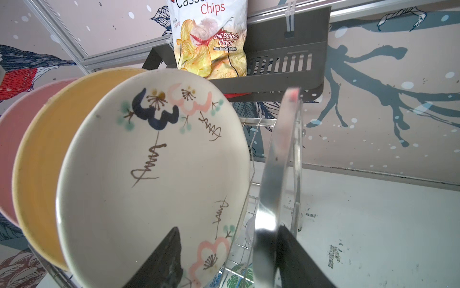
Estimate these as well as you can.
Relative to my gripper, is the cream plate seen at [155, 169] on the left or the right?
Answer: left
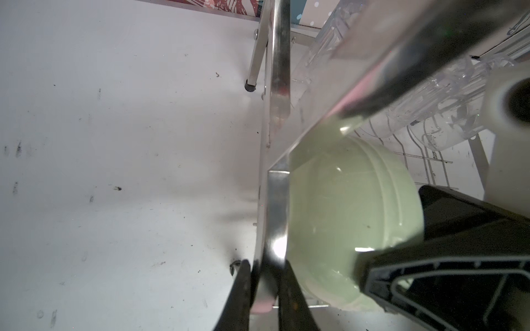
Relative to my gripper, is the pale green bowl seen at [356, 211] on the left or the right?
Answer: right
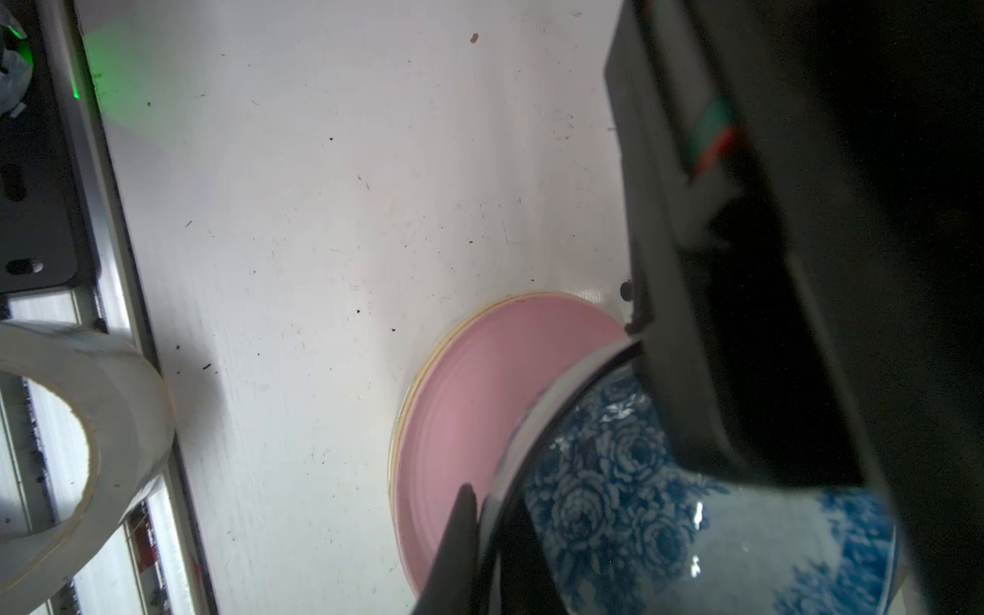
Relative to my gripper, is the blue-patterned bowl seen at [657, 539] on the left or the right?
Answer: right
